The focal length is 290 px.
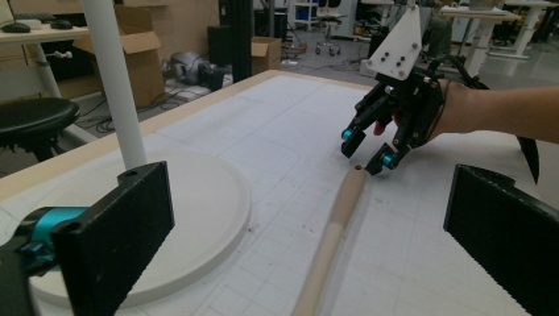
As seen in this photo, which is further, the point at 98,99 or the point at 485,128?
the point at 98,99

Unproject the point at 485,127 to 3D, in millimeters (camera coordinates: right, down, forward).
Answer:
(257, -39, 354)

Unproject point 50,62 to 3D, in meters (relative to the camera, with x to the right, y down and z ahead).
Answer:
(-1.654, -0.691, 2.050)

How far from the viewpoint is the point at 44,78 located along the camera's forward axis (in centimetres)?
153.2

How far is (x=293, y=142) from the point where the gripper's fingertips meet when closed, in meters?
0.315

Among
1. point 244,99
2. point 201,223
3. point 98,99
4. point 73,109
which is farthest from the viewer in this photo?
point 98,99

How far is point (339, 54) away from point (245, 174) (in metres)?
3.599

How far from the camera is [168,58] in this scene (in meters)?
2.648

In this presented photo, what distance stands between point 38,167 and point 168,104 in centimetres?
195.9

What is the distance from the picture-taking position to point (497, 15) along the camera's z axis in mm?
2475

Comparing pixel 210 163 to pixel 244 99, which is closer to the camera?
pixel 210 163

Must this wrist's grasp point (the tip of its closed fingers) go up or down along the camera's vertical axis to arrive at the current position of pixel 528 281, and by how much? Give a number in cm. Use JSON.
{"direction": "down", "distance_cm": 2.0}

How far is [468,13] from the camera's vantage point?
248.1cm

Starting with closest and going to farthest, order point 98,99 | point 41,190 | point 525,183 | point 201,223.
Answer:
point 201,223, point 41,190, point 525,183, point 98,99

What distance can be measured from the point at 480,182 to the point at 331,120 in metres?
0.431

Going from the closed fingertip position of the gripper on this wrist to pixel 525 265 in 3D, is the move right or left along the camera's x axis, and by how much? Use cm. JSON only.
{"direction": "right", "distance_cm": 4.6}

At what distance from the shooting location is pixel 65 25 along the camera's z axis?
133.7 centimetres

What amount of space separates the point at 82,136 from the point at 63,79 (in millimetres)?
936

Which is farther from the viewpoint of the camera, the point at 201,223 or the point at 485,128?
the point at 485,128

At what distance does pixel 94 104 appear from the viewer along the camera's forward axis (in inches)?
84.92

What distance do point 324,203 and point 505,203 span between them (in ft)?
0.799

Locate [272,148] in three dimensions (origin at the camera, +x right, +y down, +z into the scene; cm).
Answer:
(-1.1, -1.4, 40.9)

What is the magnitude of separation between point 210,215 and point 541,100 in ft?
1.311

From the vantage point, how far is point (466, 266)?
0.800ft

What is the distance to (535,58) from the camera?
3.774 m

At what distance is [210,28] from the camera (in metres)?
2.854

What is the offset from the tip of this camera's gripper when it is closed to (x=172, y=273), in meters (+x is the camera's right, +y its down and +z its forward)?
(-0.091, 0.080, 0.102)
